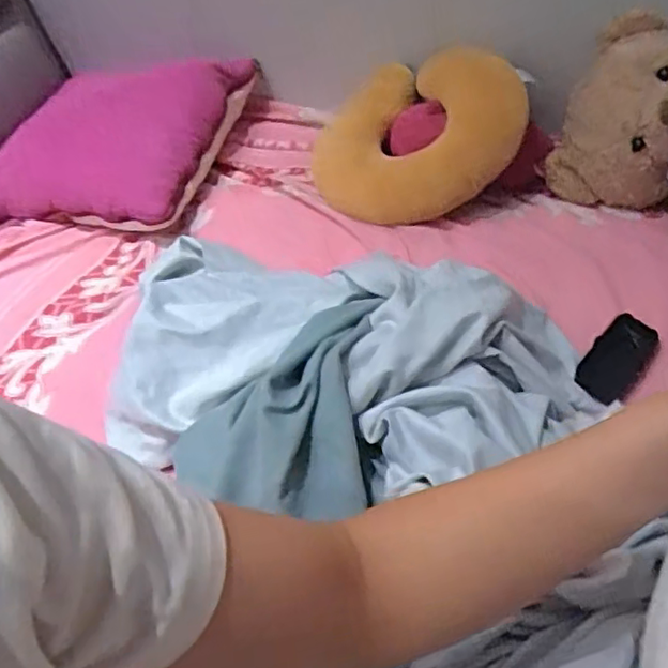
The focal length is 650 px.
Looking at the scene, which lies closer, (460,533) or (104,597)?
(104,597)

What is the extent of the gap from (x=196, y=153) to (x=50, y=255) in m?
0.238

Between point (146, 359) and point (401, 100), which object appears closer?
point (146, 359)

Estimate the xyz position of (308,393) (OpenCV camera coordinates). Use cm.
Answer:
(-1.7, 4.5, 51.6)

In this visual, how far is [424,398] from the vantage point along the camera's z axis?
0.519 metres

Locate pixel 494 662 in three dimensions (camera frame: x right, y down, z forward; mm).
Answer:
(99, 200, 396)

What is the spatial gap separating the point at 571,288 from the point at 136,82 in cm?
68.3

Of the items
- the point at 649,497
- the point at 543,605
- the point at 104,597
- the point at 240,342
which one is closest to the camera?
the point at 104,597

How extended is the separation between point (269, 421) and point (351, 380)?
0.235 feet

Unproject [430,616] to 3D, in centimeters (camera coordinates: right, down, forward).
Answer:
(4.6, 13.0, 30.5)

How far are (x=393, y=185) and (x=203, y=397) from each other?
403 millimetres

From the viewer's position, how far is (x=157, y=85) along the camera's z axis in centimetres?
97.0

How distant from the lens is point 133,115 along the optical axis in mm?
950

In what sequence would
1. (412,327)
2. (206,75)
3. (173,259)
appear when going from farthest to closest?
(206,75) → (173,259) → (412,327)

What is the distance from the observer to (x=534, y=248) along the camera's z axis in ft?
2.677

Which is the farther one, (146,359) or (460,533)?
(146,359)

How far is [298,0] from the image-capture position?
1.006 meters

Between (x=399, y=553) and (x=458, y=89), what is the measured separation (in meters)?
0.718

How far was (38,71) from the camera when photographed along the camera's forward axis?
4.048 ft

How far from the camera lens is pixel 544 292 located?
2.713 ft

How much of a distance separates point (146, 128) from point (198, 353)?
437 mm

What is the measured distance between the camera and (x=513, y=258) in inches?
32.42

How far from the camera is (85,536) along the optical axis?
0.231 metres
